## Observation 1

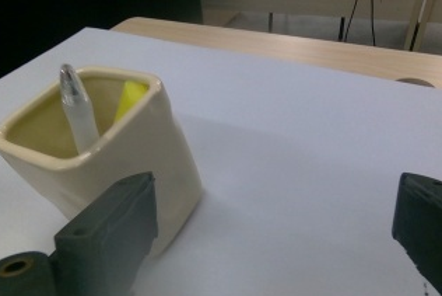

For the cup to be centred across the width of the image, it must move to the right.
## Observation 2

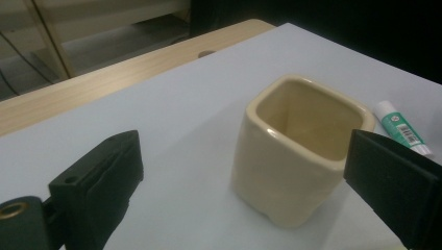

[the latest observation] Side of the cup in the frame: right.
